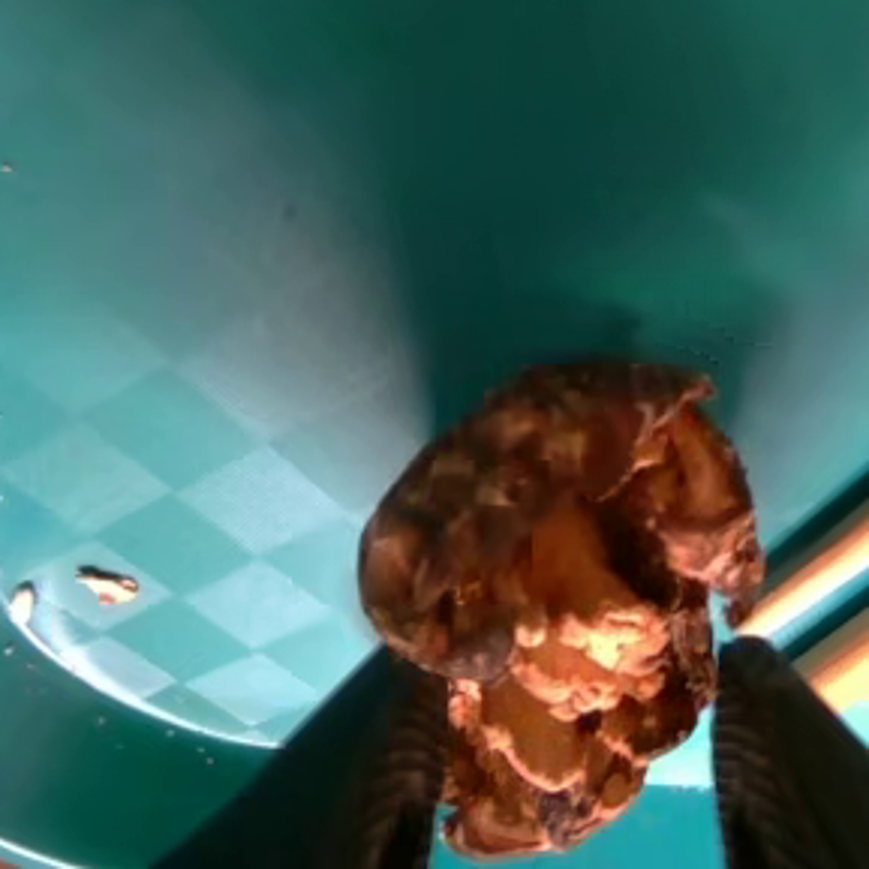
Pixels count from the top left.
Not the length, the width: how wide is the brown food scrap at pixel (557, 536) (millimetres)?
~30 mm.
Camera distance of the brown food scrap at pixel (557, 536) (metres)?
~0.079 m.
